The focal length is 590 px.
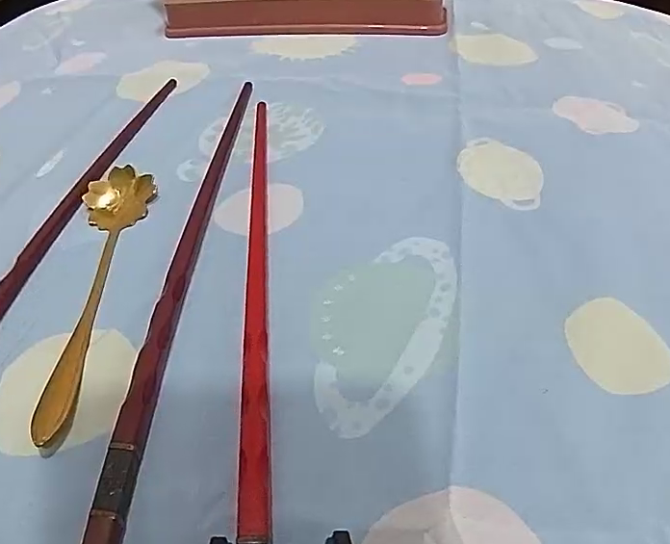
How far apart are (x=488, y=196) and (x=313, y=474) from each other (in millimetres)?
122

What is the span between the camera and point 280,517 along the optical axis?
0.12 m

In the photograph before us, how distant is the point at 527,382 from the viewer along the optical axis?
147 millimetres

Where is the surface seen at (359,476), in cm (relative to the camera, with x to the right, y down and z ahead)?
(0.6, 4.6, 12.9)

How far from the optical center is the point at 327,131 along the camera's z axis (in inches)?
9.70

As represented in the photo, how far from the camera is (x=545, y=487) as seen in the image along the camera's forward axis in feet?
0.41

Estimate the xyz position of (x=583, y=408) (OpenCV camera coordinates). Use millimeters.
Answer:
(64, 32, 140)

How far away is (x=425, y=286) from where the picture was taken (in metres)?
0.17

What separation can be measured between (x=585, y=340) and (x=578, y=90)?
0.589 feet

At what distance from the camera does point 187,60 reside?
12.73 inches

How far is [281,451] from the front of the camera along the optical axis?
0.14 metres

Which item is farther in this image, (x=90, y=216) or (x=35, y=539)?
(x=90, y=216)

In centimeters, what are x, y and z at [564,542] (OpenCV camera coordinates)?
(5.2, 5.6, 11.4)

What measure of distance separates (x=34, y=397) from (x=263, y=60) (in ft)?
0.75

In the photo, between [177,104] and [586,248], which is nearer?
[586,248]

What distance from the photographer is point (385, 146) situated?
23.6 cm

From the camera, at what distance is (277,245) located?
0.628 ft

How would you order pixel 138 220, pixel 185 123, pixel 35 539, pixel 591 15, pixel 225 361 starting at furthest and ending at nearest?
pixel 591 15 > pixel 185 123 > pixel 138 220 > pixel 225 361 > pixel 35 539

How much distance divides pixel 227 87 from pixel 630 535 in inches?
10.24

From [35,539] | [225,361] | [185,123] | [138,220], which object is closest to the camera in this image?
[35,539]

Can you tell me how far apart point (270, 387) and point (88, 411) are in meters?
0.05

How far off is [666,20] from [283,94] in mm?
366

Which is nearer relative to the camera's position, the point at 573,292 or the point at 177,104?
the point at 573,292
